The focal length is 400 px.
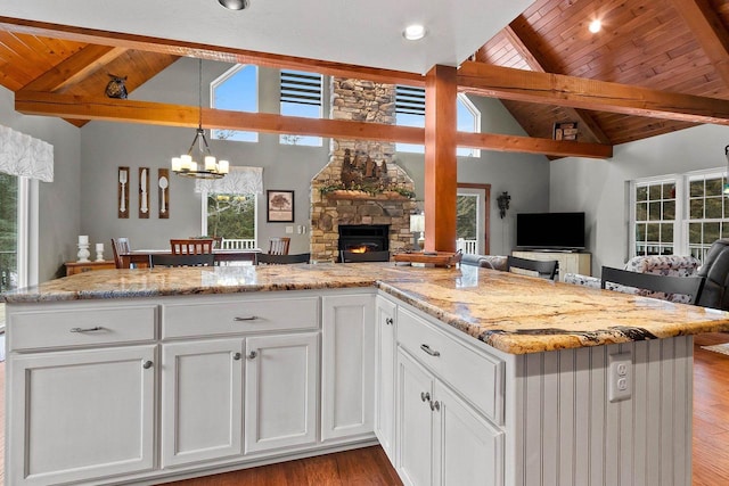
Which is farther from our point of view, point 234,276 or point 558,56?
point 558,56

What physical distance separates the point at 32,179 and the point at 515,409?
6031 millimetres

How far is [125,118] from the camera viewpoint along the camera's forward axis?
4.86m

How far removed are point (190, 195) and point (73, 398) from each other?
5.79m

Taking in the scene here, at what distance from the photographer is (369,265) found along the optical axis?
2689mm

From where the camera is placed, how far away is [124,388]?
1575mm

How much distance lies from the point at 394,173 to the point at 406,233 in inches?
46.1

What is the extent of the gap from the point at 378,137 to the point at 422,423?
489 cm

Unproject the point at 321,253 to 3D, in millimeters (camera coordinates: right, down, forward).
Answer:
(-765, 184, 7098)

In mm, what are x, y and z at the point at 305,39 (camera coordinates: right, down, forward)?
(-348, -1210, 2354)

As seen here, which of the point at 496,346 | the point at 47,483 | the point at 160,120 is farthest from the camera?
the point at 160,120

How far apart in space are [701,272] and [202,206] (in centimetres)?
690

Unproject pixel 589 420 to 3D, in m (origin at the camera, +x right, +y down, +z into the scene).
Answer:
(0.56, 0.44, 0.98)

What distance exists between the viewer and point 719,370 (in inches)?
120

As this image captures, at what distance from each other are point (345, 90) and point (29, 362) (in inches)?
258

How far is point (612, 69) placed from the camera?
612 cm

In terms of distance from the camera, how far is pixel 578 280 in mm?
3979

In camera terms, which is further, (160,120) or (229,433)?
(160,120)

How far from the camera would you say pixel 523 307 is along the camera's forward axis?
1263mm

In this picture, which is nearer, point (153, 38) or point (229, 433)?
point (229, 433)

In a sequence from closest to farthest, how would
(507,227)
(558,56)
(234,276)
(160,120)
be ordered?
(234,276) → (160,120) → (558,56) → (507,227)

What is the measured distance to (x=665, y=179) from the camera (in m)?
6.50

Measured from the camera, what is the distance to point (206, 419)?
170cm
